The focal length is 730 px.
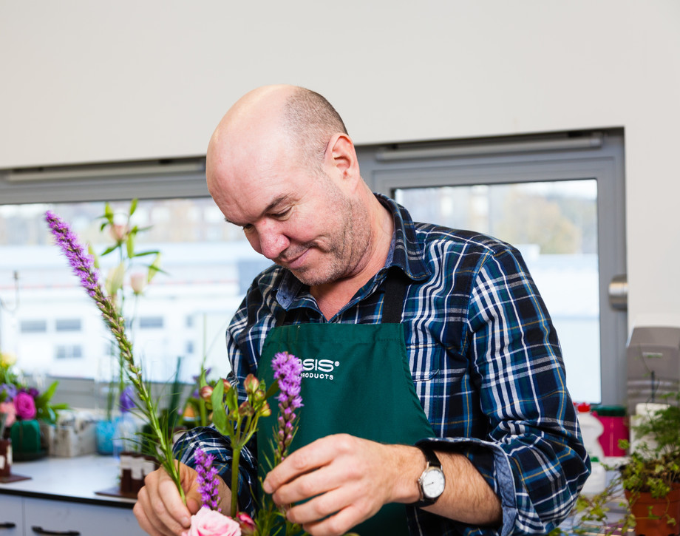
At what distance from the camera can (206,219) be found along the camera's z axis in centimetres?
302

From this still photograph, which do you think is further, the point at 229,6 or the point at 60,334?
the point at 60,334

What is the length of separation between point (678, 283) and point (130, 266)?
77.1 inches

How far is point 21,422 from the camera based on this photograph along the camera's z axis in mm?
2865

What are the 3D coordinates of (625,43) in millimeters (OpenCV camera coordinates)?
(852, -668, 2184)

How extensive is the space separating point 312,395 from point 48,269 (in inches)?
98.0

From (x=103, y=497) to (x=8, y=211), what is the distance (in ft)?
5.45

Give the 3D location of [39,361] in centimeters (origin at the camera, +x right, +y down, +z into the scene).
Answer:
(-137, 43, 333)

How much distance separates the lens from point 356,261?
123 centimetres

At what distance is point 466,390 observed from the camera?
45.3 inches

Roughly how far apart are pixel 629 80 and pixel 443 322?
1.41 m

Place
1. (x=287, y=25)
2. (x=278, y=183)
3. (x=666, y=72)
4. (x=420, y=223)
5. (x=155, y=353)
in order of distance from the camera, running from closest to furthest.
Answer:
1. (x=278, y=183)
2. (x=420, y=223)
3. (x=666, y=72)
4. (x=287, y=25)
5. (x=155, y=353)

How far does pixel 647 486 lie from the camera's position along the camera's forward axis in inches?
64.2

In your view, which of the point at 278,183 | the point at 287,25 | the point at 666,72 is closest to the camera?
the point at 278,183

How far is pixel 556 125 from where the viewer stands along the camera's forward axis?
2.27 m

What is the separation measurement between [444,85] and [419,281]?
1.35 meters

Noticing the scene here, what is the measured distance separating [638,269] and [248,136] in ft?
4.94

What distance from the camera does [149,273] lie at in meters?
2.79

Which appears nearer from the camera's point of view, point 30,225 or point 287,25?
point 287,25

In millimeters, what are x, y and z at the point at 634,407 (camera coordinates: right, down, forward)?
(827, 392, 2057)

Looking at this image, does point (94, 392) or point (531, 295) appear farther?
point (94, 392)

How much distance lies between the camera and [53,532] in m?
2.45

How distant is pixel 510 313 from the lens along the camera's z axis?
108cm
